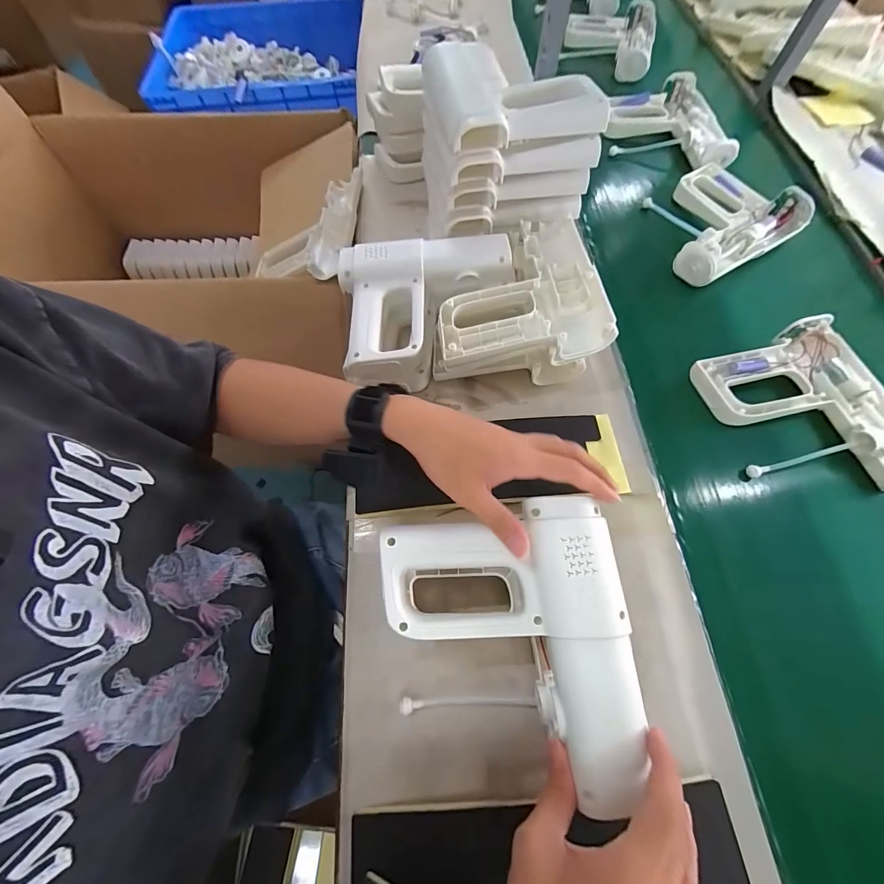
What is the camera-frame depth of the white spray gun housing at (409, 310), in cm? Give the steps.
Edges: (338, 278), (514, 278)
Physical span parallel to the image plane ≈ 21.7 cm
Span in pixels = 514 - 338 = 176 px
Focal length ≈ 390 px
Depth = focal length · physical span / span in pixels = 390 · 21.7 / 176 = 48.1 cm
